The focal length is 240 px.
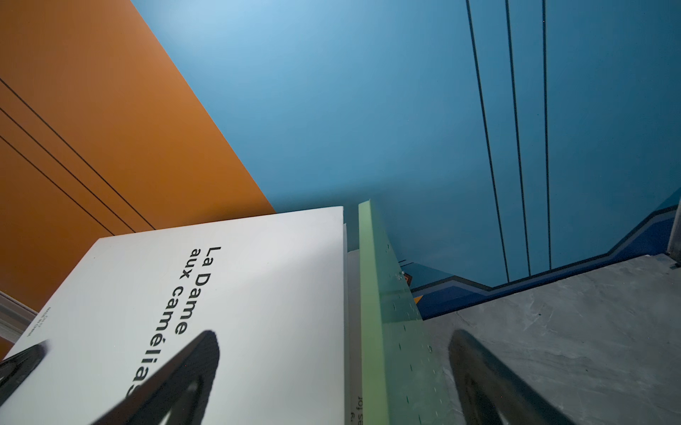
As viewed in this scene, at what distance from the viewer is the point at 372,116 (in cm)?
31.3

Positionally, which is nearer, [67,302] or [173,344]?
[173,344]

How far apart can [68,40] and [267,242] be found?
32.1 centimetres

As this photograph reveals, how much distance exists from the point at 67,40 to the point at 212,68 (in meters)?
0.16

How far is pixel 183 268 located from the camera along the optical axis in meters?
0.23

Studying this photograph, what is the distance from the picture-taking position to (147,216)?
39.4cm

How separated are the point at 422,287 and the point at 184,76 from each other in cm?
49.9

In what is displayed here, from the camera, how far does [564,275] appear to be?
0.44 metres

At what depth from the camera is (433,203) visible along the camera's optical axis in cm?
37.7

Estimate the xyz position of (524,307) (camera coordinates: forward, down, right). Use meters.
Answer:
(0.431, 0.172, 0.347)

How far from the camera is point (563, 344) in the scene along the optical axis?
0.37m

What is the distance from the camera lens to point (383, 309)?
0.16m

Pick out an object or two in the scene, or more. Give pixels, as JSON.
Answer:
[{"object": "green end panel", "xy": [383, 294]}]

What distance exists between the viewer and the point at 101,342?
19.6 cm

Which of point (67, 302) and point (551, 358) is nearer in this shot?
point (67, 302)

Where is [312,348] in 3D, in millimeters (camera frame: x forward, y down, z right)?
(164, 92, -13)

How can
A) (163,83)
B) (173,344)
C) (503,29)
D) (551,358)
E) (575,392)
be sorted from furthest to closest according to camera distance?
(551,358) → (575,392) → (163,83) → (503,29) → (173,344)

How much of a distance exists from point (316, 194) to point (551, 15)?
1.096 feet
